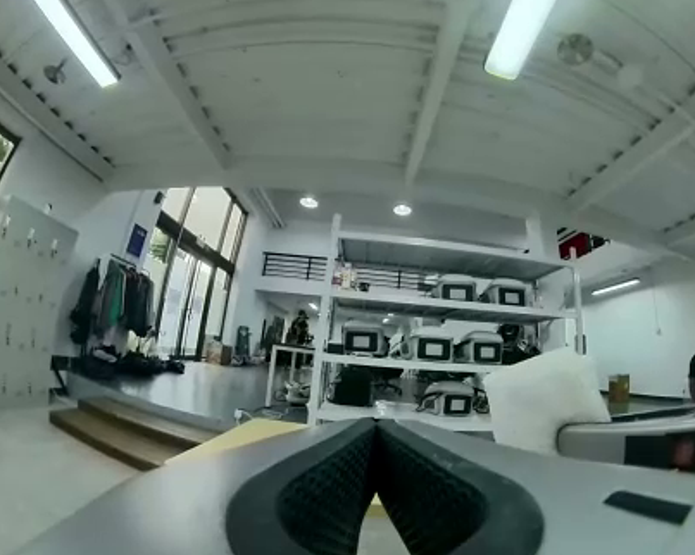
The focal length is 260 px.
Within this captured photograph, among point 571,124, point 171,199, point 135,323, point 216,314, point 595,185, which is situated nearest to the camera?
point 571,124

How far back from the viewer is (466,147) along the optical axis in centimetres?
207.2

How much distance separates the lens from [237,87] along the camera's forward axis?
174.2 centimetres

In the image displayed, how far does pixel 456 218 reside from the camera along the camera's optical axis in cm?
591.2

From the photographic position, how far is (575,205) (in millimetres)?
2215

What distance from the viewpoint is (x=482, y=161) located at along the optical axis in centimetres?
219.2

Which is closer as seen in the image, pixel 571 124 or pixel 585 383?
pixel 585 383

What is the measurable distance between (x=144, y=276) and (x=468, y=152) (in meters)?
4.250

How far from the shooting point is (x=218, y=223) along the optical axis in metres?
6.086

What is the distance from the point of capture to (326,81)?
167.3 cm

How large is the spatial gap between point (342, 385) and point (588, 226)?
315.5 cm

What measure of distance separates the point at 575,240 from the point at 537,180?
3.952m

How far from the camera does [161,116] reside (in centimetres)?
198.3

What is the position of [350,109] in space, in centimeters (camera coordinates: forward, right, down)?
(191.1, 0.9, -135.5)

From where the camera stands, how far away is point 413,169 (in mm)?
2251

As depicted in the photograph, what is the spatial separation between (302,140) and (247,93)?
0.657 m

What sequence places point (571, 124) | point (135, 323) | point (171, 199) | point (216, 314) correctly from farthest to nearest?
1. point (216, 314)
2. point (171, 199)
3. point (135, 323)
4. point (571, 124)

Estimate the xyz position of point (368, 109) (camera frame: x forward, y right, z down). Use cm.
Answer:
(188.5, 14.4, -134.4)

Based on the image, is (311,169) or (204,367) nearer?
(311,169)

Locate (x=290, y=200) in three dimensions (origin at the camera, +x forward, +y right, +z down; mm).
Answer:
(6931, -1553, -2088)

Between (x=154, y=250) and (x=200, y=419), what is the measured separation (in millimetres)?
3455

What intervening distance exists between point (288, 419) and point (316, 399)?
1.099 m
